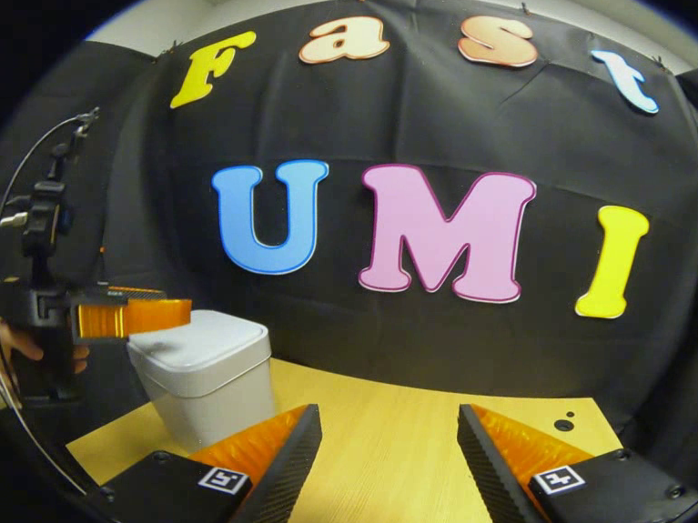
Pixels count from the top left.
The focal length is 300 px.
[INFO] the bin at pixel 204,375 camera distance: 12.5 inches
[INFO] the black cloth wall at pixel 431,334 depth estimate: 24.1 inches
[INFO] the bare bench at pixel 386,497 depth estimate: 13.1 inches
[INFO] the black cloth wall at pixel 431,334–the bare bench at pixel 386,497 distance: 16.1 inches
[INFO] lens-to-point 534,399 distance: 22.3 inches
